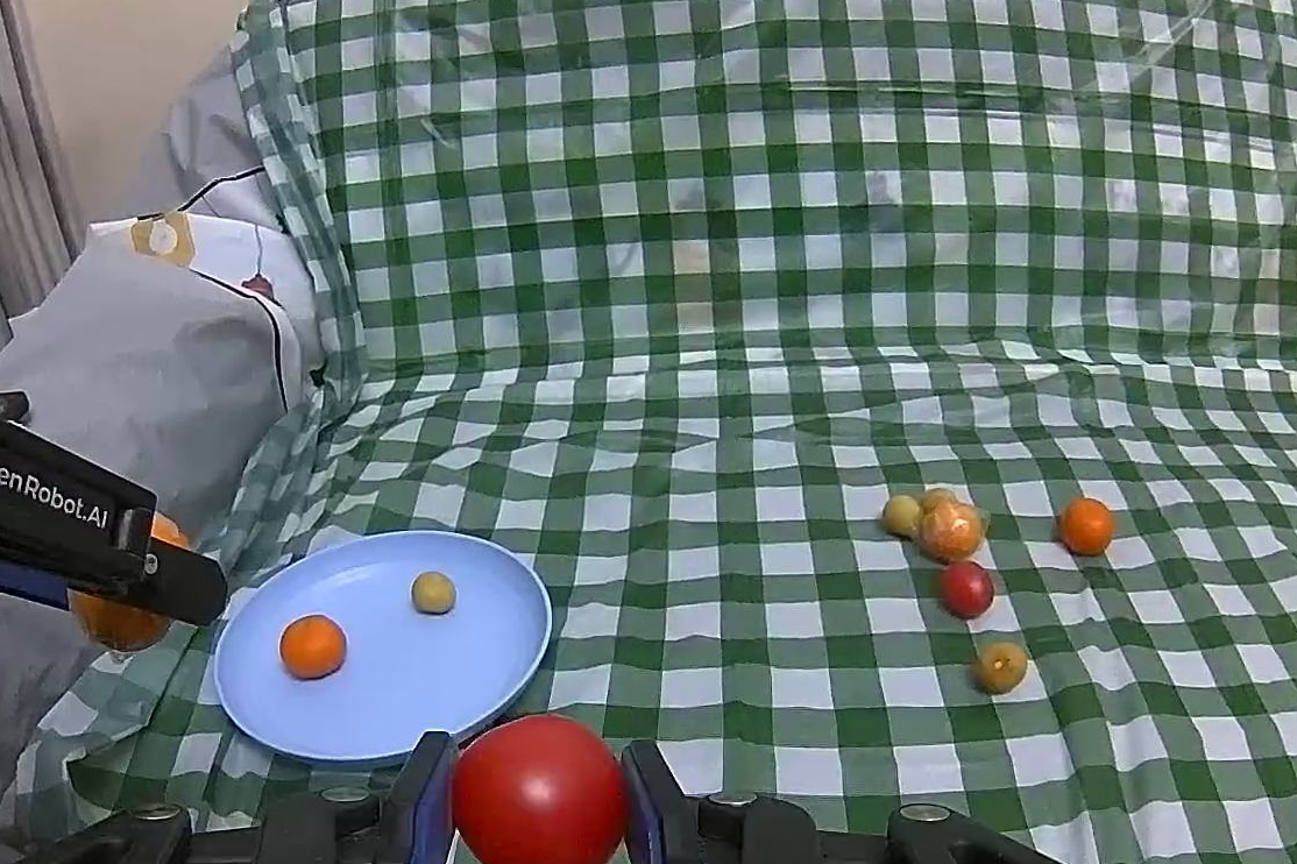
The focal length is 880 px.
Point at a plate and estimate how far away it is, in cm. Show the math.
Position in the image: (416, 674)
Edges: (222, 704), (545, 590)
Size in the image = sqrt((545 - 222)^2 + (704 - 590)^2) = 343 px
Actual size ≈ 19.3 cm
Distance = focal length * actual size / size in the image = 880 * 19.3 / 343 = 49.5 cm
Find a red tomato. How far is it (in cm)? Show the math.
Position in the image: (538, 790)
Edges: (470, 848), (614, 757)
Size in the image = sqrt((614 - 470)^2 + (848 - 757)^2) = 170 px
Actual size ≈ 2.5 cm
Distance = focal length * actual size / size in the image = 880 * 2.5 / 170 = 12.9 cm
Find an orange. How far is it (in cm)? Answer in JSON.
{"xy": [312, 648], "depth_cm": 47.5}
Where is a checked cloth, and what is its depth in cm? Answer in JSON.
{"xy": [700, 232], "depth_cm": 72.8}
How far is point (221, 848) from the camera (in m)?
0.09
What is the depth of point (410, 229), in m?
0.76
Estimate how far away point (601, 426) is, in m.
0.68
